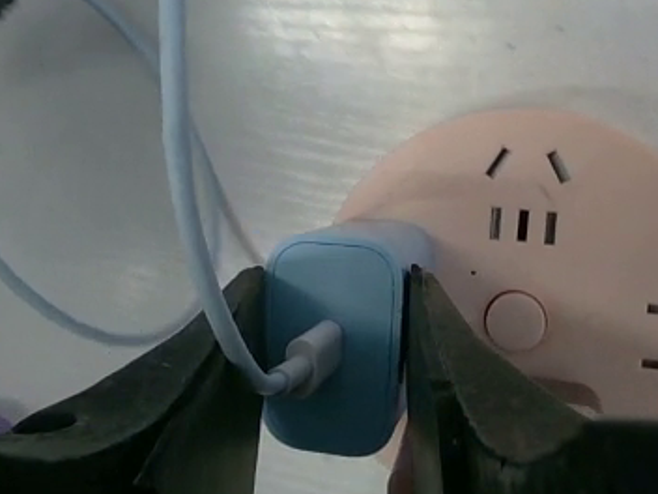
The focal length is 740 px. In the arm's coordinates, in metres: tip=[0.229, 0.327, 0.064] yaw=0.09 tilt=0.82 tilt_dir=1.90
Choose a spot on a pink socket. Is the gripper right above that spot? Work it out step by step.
Pink socket: at (593, 300)
Spot straight below the gripper: (337, 291)
Error right in the image ≈ 0.051 m
Error up in the image ≈ -0.010 m
Image right, in the arm's axes = (cos(yaw), sin(yaw)) = (cos(0.09), sin(0.09)) = (0.996, 0.090)
Image up, in the arm's axes = (-sin(yaw), cos(yaw)) = (-0.090, 0.996)
Move = error right * image right + error up * image up = 0.051 * (0.996, 0.090) + (-0.010) * (-0.090, 0.996) = (0.052, -0.005) m
New position = tip + move = (0.229, 0.327) + (0.052, -0.005) = (0.281, 0.322) m
Distance to move = sqrt(0.052^2 + (-0.005)^2) = 0.052 m
Lined up (within 0.02 m)? 0.052 >= 0.02, so no
